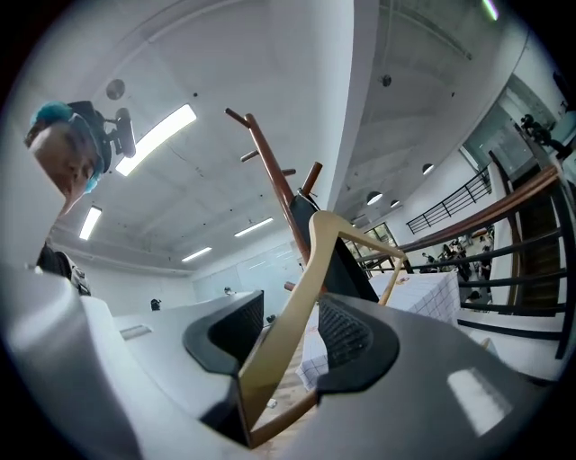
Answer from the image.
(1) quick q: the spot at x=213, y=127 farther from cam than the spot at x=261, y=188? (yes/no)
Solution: no
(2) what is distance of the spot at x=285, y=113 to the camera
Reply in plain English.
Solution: The camera is 1.88 m from the spot at x=285, y=113.
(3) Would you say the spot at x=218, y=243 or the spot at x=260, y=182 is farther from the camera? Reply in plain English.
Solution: That's the spot at x=218, y=243.
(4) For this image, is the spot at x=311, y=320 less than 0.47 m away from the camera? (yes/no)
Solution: no
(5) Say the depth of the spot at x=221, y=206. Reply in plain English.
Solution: Approximately 3.60 m.
